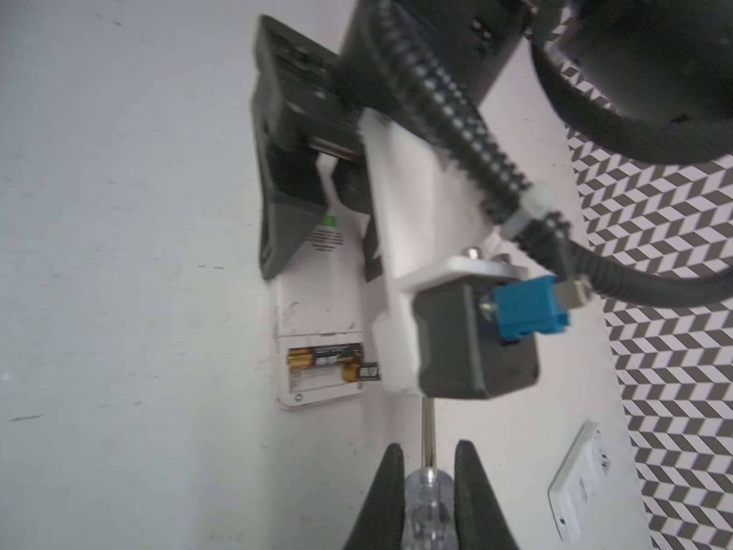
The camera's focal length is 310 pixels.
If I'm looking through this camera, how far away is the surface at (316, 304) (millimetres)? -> Close to 182 mm.
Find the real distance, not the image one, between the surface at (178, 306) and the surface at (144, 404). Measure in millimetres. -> It's about 41 mm.
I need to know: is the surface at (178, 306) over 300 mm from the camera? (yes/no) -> No.
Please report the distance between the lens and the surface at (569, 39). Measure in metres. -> About 0.092 m.
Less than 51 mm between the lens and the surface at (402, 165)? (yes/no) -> No.
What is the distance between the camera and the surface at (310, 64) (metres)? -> It's 0.116 m away.
